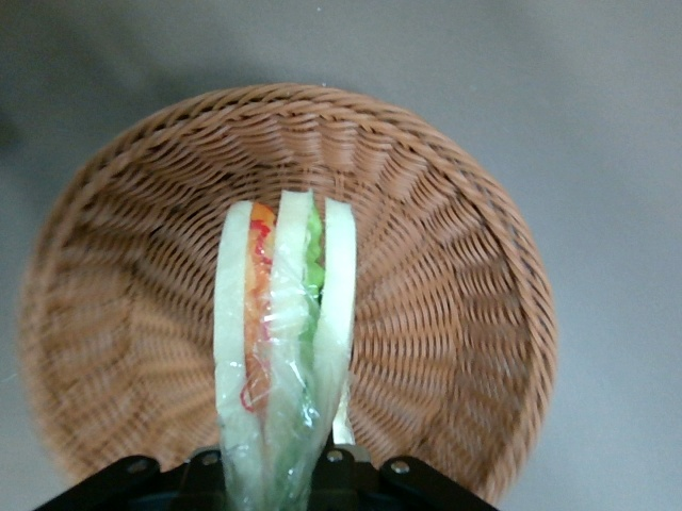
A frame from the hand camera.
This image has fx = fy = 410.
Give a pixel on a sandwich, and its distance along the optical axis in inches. (285,351), 4.8 inches
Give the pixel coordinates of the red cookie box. No red cookie box visible.
